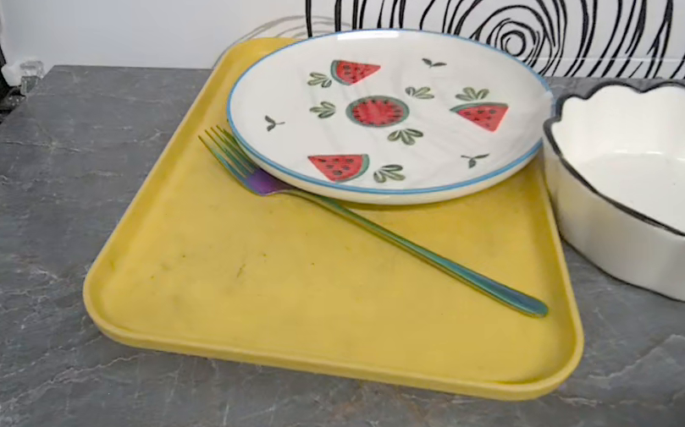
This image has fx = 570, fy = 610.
Q: Determine the additional camera distance of the surface at (455, 40) over the surface at (475, 170). Report lengths in cm. Format: JSON
A: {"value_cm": 10.6}
Q: How much is the distance from the surface at (330, 241) to the surface at (490, 19) (cm)? Format: JSON
A: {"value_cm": 26.4}
Q: How long would a straight line from the surface at (475, 170) to the surface at (455, 40) be (cm)? Format: JSON
A: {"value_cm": 14.5}
